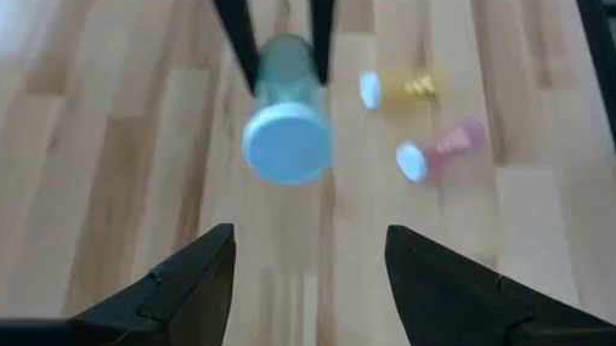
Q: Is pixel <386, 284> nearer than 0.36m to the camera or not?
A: Yes
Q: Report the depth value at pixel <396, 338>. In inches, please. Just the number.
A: 10.2
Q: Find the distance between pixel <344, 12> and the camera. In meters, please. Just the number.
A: 0.354
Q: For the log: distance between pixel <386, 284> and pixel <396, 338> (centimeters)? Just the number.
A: 3.4
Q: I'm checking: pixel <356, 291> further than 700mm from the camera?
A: No
